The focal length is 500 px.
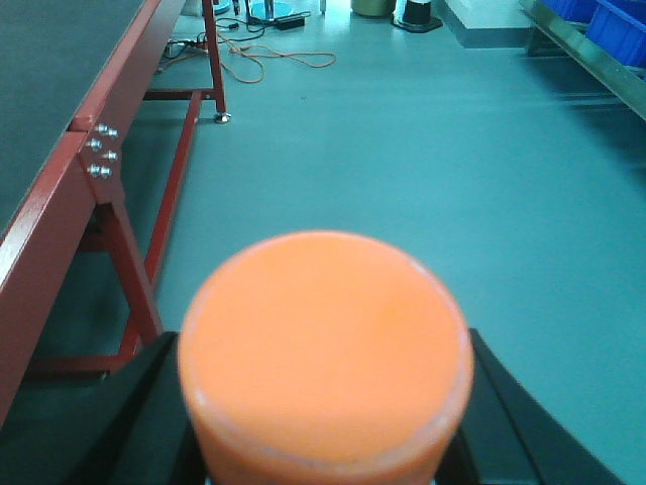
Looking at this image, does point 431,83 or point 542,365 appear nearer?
point 542,365

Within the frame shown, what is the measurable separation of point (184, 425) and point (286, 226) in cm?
159.6

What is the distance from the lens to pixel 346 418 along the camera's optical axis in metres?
0.078

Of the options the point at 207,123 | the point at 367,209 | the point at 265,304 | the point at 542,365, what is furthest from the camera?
the point at 207,123

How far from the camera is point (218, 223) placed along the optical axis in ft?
5.604

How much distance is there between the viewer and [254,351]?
0.087 m

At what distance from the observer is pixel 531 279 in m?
1.530

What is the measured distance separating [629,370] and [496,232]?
553 mm

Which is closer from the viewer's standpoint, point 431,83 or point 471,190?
point 471,190

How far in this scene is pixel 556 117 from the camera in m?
2.219

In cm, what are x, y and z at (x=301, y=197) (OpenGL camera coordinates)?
(-3.7, 8.3, -181.1)

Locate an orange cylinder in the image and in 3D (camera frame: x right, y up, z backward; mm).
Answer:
[325,348], at (2, -22, -86)

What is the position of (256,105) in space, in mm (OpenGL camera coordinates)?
(-251, 529, -2296)

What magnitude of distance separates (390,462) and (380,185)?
1.816m

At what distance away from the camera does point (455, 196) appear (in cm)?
181.9

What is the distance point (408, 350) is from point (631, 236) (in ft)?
6.242

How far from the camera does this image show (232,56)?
268.8 cm

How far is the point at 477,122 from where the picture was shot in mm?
2189
